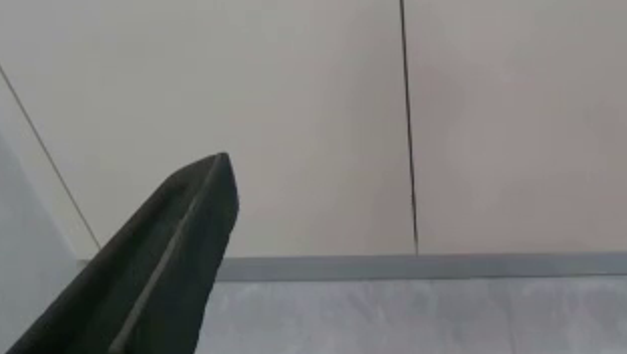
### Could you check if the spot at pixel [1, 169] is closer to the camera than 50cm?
Nope.

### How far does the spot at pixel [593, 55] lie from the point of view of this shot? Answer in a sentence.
That's 63.1cm.

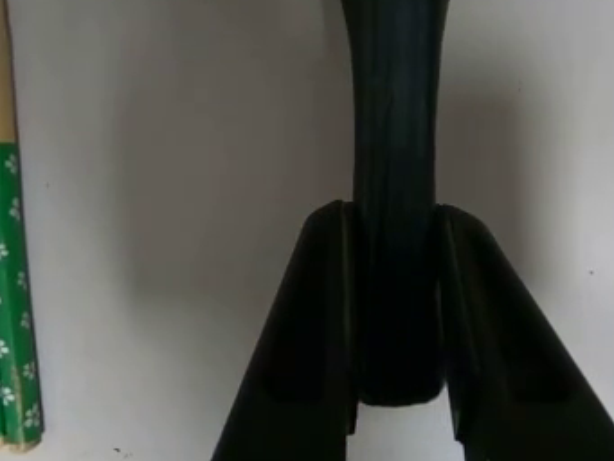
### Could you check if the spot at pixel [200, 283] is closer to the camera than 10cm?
Nope.

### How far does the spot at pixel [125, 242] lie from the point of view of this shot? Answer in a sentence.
That's 15.7cm.

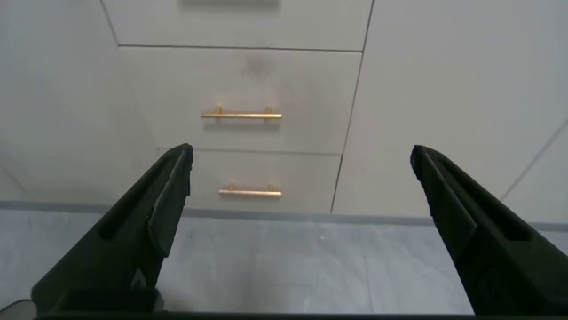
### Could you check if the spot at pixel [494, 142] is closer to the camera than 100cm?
Yep.

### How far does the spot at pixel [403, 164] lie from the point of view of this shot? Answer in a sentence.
That's 71.2cm.

